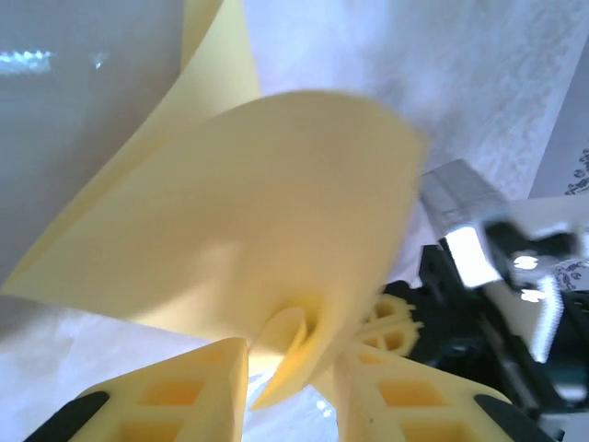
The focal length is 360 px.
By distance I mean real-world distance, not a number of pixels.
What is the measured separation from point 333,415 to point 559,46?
0.420m

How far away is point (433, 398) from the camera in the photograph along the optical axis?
6.6 centimetres

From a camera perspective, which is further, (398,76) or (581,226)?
(398,76)

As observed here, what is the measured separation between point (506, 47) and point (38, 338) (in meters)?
0.318

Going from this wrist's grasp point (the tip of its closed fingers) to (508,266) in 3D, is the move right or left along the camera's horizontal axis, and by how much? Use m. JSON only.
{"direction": "right", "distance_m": 0.071}

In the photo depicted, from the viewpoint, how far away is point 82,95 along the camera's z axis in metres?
0.079

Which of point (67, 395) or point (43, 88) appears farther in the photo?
point (67, 395)

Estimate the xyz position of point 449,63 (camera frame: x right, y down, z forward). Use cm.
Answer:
(9.0, -9.0, 20.1)

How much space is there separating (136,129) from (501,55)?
0.889ft

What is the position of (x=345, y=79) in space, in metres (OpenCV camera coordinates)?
(0.022, -0.056, 0.141)

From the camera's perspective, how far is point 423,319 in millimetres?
163

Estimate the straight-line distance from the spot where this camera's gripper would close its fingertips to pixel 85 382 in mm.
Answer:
63

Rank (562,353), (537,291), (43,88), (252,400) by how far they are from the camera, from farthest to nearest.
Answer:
(252,400) > (562,353) > (537,291) > (43,88)

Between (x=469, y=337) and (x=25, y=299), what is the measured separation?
0.156 m

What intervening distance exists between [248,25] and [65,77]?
0.051 m

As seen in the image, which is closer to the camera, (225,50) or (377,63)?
(225,50)

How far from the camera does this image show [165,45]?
87 mm

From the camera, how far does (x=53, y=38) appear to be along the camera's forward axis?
0.071 m

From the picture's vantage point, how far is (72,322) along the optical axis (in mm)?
96

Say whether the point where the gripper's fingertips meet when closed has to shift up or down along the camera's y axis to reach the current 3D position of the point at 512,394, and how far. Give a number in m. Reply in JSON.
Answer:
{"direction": "down", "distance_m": 0.031}

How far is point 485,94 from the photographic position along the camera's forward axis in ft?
0.857

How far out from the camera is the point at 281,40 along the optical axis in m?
0.112

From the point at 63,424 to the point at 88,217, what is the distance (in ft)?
0.151

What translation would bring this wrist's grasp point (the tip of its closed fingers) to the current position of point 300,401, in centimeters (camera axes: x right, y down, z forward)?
(0.6, 7.3, 12.5)

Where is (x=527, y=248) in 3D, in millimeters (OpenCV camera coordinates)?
(76, 8, 114)

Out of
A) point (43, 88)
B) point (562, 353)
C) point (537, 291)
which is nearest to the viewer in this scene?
point (43, 88)

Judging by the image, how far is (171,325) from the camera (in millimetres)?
115
